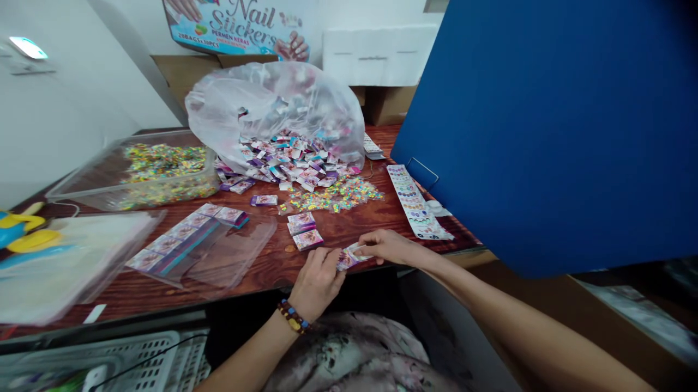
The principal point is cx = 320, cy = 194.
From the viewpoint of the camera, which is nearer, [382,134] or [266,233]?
[266,233]

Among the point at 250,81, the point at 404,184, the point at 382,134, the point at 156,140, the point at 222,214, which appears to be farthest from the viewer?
the point at 382,134

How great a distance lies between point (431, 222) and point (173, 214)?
0.71 metres

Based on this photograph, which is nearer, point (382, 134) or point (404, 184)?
point (404, 184)

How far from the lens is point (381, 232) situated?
29.1cm

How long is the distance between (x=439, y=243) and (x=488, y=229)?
8.88 inches

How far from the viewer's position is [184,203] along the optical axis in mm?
541

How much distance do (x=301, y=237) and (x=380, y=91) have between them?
105.0 cm

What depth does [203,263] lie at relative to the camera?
0.39 metres

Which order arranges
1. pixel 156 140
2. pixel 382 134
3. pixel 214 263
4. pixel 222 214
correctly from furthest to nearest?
pixel 382 134 → pixel 156 140 → pixel 222 214 → pixel 214 263

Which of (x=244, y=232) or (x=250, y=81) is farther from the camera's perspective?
(x=250, y=81)

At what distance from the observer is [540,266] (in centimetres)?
46.3

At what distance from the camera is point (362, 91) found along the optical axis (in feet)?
2.99

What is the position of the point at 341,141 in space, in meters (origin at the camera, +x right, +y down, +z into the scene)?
(0.074, -0.249, 0.605)

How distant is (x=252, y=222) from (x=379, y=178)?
1.525ft

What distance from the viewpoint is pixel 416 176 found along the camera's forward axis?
58.0cm

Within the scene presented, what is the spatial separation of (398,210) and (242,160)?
0.52 m

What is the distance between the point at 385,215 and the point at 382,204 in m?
0.06

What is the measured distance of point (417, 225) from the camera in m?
0.41

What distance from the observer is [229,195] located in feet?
1.81

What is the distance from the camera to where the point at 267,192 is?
0.57 m

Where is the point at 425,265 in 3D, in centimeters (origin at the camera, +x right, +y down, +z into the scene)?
(14.4, 12.7, 23.3)

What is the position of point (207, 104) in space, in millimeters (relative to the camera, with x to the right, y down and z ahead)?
(-297, -318, 454)
